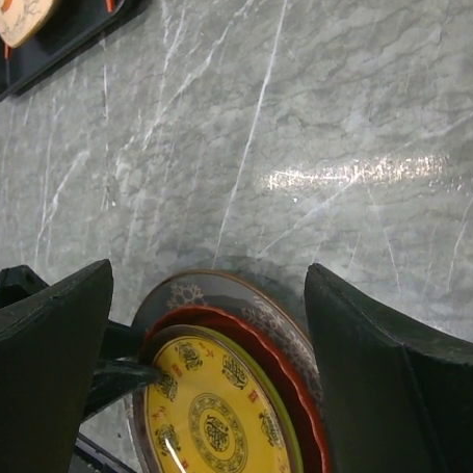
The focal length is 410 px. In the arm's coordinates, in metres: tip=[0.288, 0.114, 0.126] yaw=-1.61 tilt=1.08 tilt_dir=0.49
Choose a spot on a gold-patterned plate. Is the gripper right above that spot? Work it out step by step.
Gold-patterned plate: pixel (210, 418)
Going straight down, the gripper lands at: (353, 252)
Offset right in the picture: about -0.092 m
Offset up in the picture: about -0.120 m
Picture right, in the arm's axes = (cos(yaw), sin(yaw)) = (cos(-1.61), sin(-1.61)) = (-0.039, -0.999)
Picture up, in the arm's axes = (-sin(yaw), cos(yaw)) = (0.999, -0.039)
Move = offset right * picture right + offset up * picture up = -0.092 * (-0.039, -0.999) + (-0.120) * (0.999, -0.039) = (-0.116, 0.097) m
Goal = tip + move = (0.288, 0.114) + (-0.116, 0.097) = (0.172, 0.211) m
Length of the move = sqrt((-0.116)^2 + 0.097^2) = 0.151 m
Lined up (within 0.02 m)? 0.151 >= 0.02, so no
